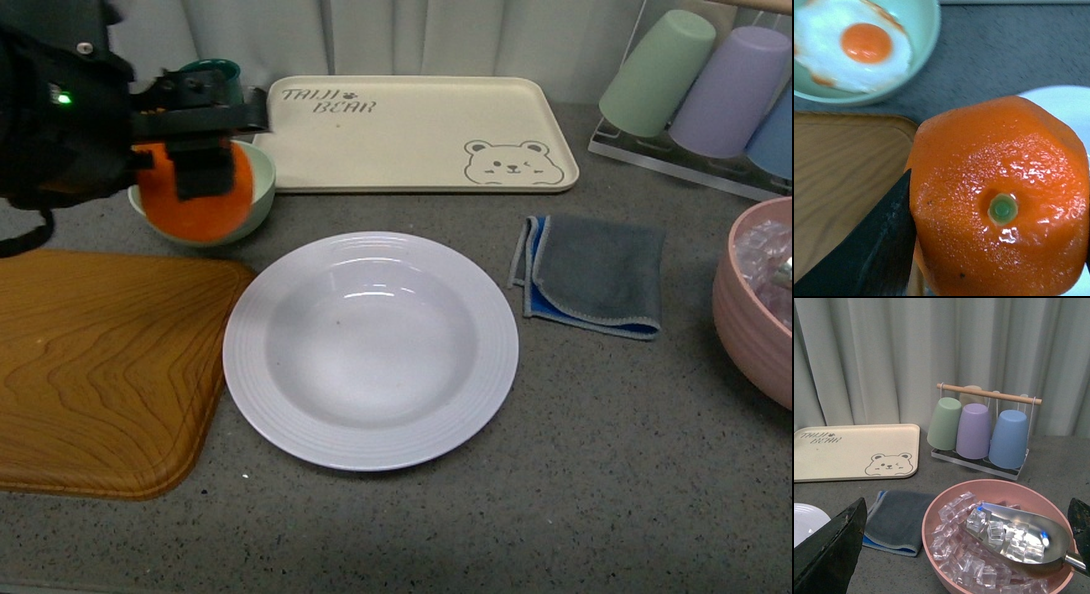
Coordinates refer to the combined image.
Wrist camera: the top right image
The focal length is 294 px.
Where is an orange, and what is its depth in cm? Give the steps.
Position in the image: (999, 197)
Opposite edges: (910, 197), (1088, 197)
Size in pixels = 1088 − 910 = 178 px
True size ≈ 5.1 cm
Distance from the camera = focal length × true size ÷ size in pixels = 294 × 5.1 ÷ 178 = 8.4 cm
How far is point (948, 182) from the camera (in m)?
0.08
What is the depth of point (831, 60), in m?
0.23
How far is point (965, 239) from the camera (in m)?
0.08
